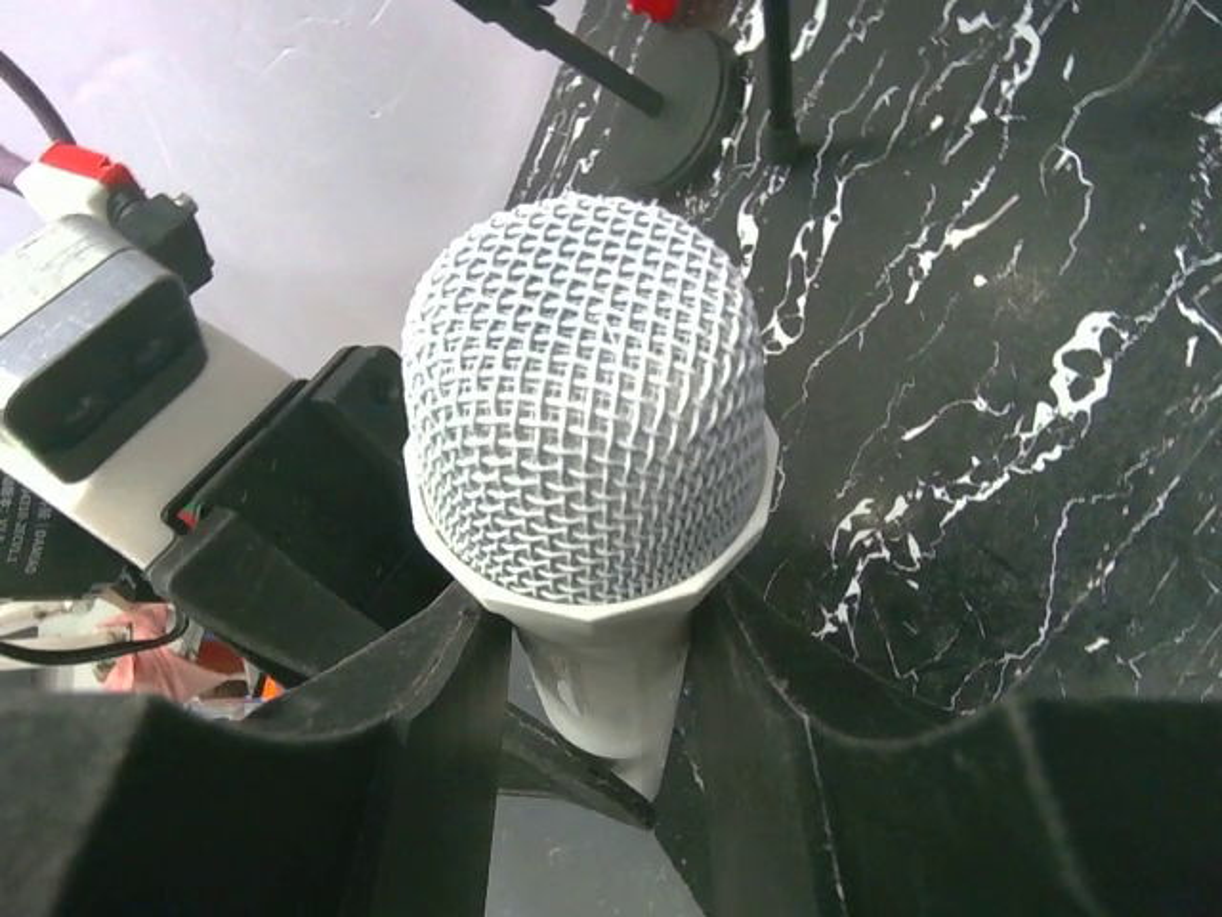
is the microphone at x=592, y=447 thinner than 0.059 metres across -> Yes
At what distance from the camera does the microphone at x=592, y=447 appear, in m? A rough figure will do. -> 0.08
